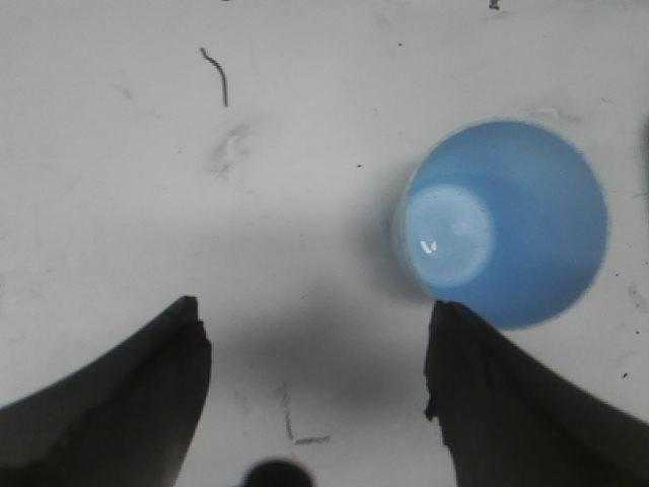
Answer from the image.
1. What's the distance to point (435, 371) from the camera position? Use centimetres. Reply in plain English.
Depth: 11.4 cm.
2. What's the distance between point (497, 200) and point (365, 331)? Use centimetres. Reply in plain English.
It's about 9.2 cm.
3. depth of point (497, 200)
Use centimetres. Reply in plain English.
24.3 cm or so.
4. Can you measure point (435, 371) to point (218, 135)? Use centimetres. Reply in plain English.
Best guess: 18.9 cm.
